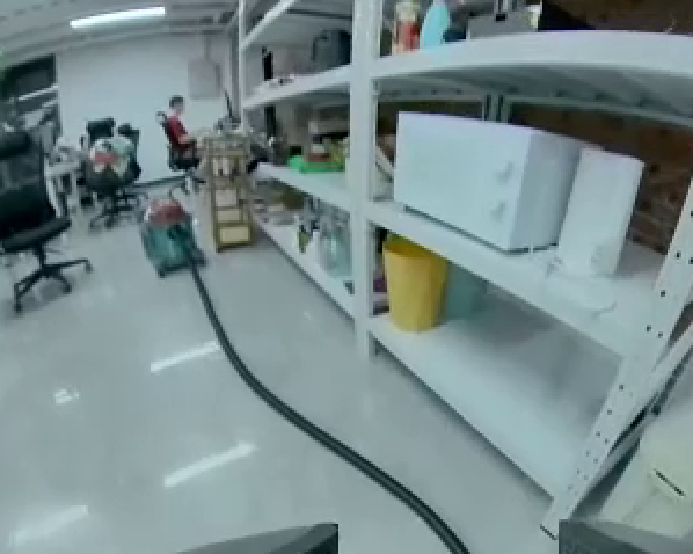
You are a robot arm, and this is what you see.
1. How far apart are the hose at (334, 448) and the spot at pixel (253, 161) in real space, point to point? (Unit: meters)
2.217
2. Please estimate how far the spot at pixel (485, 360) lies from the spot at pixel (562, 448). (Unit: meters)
0.412
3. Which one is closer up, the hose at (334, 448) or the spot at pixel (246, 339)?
hose at (334, 448)
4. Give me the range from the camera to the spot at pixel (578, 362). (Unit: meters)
1.012
